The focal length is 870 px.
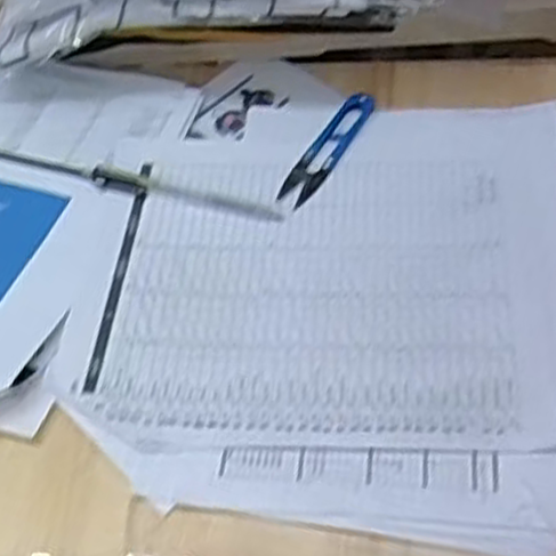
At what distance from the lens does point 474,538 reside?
441 millimetres

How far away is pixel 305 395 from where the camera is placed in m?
0.49

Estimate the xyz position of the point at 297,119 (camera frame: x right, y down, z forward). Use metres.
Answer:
(0.014, -0.112, 0.601)

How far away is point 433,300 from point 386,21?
19.0cm

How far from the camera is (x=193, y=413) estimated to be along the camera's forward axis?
493mm

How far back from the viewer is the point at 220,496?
0.47 metres

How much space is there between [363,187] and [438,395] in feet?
0.49

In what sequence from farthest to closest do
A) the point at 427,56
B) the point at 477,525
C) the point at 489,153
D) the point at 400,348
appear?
the point at 427,56 → the point at 489,153 → the point at 400,348 → the point at 477,525

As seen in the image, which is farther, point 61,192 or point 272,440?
point 61,192

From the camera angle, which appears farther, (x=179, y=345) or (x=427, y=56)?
(x=427, y=56)

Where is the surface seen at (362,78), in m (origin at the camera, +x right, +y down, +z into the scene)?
(0.063, -0.150, 0.636)

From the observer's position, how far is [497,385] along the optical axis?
0.48 meters

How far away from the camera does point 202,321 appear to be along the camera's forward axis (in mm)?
525

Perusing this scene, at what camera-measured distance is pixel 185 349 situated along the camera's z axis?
1.689ft

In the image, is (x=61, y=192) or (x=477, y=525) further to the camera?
(x=61, y=192)

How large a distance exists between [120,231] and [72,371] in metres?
0.10

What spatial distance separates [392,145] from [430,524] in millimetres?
243

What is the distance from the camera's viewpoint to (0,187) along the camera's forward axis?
601 millimetres

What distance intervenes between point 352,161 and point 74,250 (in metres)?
0.19

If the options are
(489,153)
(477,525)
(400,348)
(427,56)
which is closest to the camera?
(477,525)

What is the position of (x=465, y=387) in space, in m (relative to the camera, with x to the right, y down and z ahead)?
(0.102, 0.059, 0.481)

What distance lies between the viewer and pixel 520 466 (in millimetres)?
454

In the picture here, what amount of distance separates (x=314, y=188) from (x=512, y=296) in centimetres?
14.5
